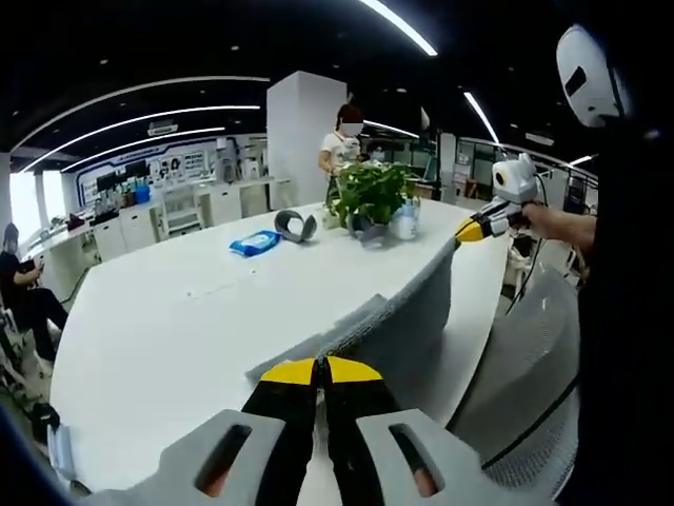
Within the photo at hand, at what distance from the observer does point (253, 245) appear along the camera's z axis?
2.433 ft

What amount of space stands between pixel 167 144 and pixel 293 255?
654.1 centimetres

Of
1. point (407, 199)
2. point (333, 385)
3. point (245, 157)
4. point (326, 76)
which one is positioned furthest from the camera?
point (245, 157)

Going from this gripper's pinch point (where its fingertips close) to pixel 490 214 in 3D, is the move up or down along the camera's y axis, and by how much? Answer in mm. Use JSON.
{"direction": "up", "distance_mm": 125}

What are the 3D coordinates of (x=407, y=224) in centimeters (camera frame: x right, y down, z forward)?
(29.8, -12.5, 82.0)

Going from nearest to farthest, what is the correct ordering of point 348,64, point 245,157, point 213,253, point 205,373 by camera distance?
point 205,373, point 213,253, point 348,64, point 245,157

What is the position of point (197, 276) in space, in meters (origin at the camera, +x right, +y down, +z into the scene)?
(-0.396, 0.060, 0.583)

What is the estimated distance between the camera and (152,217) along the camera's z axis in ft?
6.46

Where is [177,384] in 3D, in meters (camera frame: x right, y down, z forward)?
(-0.253, 0.212, 0.260)

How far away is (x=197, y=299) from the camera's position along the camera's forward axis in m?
0.48

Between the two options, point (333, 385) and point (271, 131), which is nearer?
point (333, 385)

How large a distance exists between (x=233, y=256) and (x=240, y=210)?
223.9 cm

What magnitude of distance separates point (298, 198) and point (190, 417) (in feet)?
11.21

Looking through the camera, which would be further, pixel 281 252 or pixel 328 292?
pixel 281 252

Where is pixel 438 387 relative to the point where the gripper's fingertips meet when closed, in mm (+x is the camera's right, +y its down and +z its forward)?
(175, 157, 155)

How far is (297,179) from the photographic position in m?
3.27

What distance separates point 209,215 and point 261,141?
395.0 cm

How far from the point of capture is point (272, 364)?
0.33 meters

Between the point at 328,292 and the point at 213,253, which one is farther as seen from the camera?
the point at 213,253

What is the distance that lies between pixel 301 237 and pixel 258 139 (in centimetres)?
591.9

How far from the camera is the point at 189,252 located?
740mm

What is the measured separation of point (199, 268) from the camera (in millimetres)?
630

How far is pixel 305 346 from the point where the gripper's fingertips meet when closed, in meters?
0.27

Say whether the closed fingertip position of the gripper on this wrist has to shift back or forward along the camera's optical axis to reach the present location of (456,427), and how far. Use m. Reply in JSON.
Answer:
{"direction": "forward", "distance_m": 0.084}

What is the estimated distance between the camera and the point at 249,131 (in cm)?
513.9

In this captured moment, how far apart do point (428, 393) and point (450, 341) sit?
5.39 inches

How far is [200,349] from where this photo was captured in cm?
34.2
